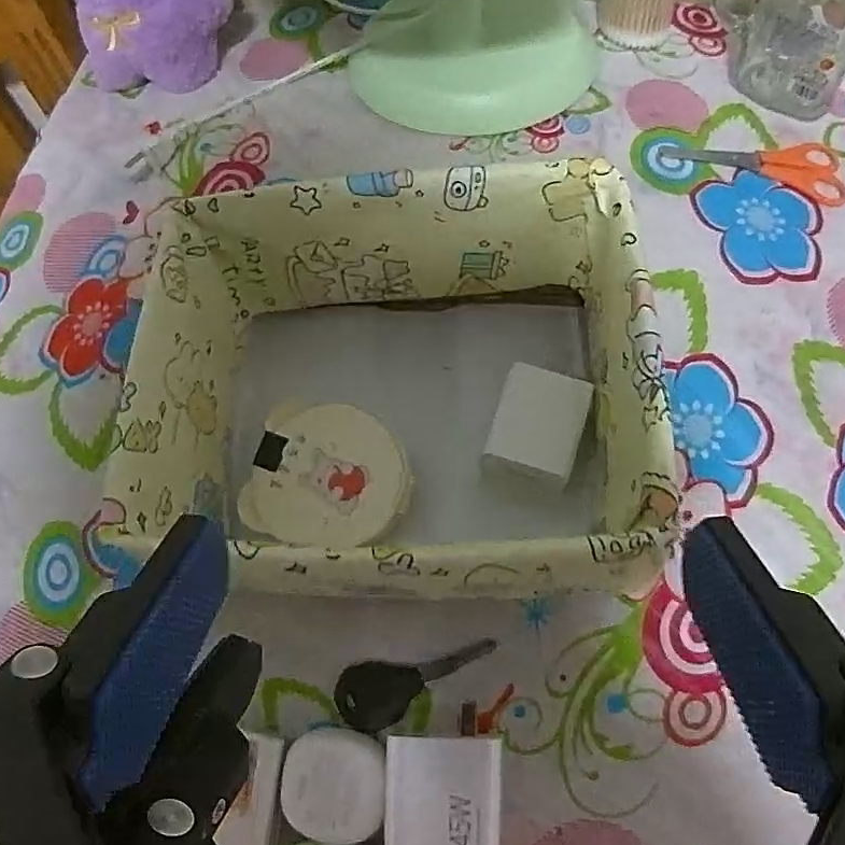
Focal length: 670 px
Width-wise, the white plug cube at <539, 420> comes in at 39 millimetres.
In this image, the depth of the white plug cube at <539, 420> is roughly 285 millimetres.
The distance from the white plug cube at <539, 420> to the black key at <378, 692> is 141 millimetres.
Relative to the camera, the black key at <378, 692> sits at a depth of 262 millimetres.
